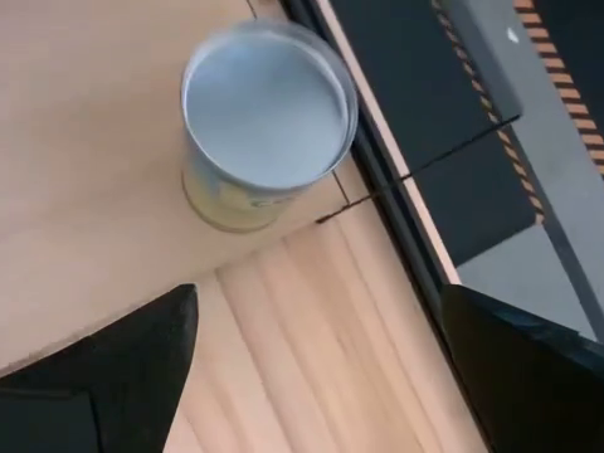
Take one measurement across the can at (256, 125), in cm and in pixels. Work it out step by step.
Physical span: about 6.6 cm
Edge pixels: (185, 127), (355, 124)
Span in the image = sqrt((355 - 185)^2 + (127 - 124)^2) = 170 px
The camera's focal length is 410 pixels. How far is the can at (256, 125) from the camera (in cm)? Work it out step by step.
Distance from the camera = focal length * physical span / span in the image = 410 * 6.6 / 170 = 15.9 cm
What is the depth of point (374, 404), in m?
0.289
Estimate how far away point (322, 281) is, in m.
0.295
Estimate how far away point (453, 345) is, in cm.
10.2
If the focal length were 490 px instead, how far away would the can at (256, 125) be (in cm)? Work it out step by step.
Distance from the camera = focal length * physical span / span in the image = 490 * 6.6 / 170 = 19.0 cm
